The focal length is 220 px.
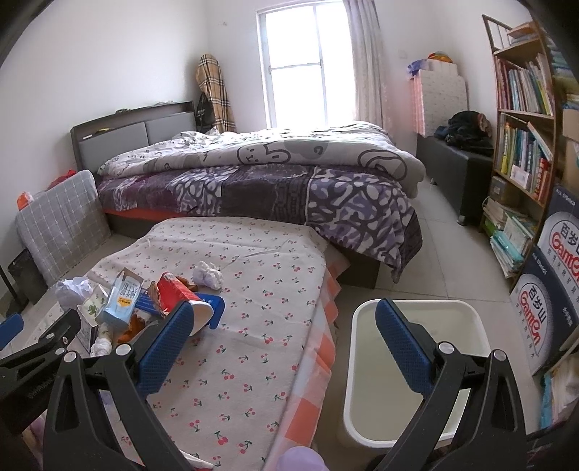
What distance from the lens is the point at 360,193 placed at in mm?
512

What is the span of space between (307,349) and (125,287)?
1.124 feet

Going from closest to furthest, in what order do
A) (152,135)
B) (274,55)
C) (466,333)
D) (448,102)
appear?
(466,333), (448,102), (152,135), (274,55)

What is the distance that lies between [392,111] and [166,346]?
2592mm

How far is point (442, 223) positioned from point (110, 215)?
80.83 inches

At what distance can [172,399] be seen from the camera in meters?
0.202

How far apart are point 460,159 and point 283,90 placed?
2237mm

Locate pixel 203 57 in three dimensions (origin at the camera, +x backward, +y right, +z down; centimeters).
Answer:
(-193.5, -101.2, -227.1)

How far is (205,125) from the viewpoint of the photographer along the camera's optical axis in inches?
89.37

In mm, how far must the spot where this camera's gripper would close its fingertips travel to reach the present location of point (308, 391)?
175

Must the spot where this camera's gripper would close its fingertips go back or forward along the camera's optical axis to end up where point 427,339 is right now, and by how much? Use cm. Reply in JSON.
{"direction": "back", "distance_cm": 5.8}

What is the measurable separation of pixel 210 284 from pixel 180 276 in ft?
0.321

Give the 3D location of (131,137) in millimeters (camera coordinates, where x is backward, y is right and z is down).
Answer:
(-1504, -1388, -921)

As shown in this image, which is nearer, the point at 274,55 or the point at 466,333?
the point at 466,333

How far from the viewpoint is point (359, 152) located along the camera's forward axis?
593 mm

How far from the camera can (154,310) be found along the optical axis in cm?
29.2

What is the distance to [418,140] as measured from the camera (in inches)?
73.25

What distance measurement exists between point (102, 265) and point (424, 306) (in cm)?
74.6

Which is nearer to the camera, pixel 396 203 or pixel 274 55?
pixel 396 203

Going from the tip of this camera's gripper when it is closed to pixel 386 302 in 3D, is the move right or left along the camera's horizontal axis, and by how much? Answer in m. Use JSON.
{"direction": "right", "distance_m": 0.050}

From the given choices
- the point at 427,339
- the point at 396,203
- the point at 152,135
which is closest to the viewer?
the point at 427,339

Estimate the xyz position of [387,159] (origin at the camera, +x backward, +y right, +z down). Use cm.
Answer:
(-56.6, 29.6, -23.2)

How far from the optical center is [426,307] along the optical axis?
0.298 m

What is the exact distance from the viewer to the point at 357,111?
2.029 m

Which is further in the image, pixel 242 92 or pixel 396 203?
pixel 242 92

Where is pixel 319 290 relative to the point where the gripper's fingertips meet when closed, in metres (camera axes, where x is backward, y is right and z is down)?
(-0.225, 0.055, 0.045)

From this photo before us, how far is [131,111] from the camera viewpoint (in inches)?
57.29
